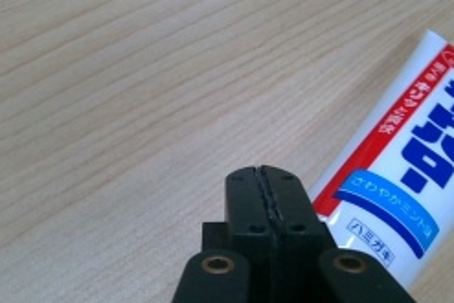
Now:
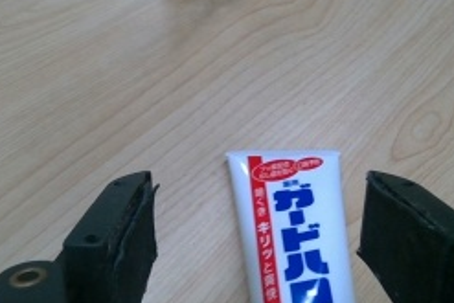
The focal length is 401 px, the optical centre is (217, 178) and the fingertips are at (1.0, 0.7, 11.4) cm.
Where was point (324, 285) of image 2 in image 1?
[446, 169]
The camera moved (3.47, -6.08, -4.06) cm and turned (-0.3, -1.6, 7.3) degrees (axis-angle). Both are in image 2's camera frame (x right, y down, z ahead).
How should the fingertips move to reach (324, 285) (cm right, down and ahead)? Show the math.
In image 1: (446, 169)
Lens distortion: small
Without the rotation = (446, 169) rotated by (0.3, 1.6, -7.3) degrees = (458, 137)
Disparity in y = 137 − 285 = -148 px
Pixels from centre = 137 − 178 = -41 px
Depth = (focal length × move down − pixels from centre × move ahead) ÷ disparity = (401 × (-6.08) − (-41) × (-4.06)) ÷ (-148) = (-2438.08 − 166.46) ÷ (-148) = -2604.54 ÷ (-148) = 17.6 cm
Right of the camera = (x − centre x) × depth ÷ focal length = (324 − 217) × 17.6 ÷ 401 = 4.7 cm
Down from the camera = (y − centre y) × depth ÷ focal length = (285 − 178) × 17.6 ÷ 401 = 4.7 cm
Offset = (right, down, depth) − fingertips = (4.7, 4.7, 17.6) − (1.0, 0.7, 11.4) = (3.7, 4.0, 6.2) cm
If I closed now, would that point be between the fingertips? no
